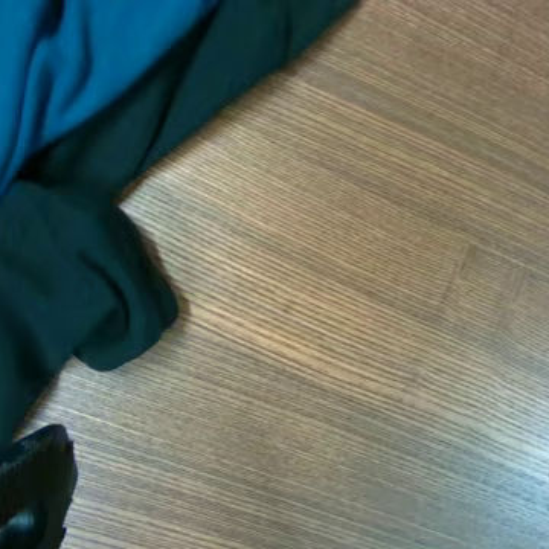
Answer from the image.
> In gripper-forward terms, how far away is the black garment at x=64, y=295 from the tips?
A. 10 cm
B. 5 cm
A.
> Lateral offset direction of the black garment at x=64, y=295 relative to the TCP: left or right?
A. right
B. left
B.
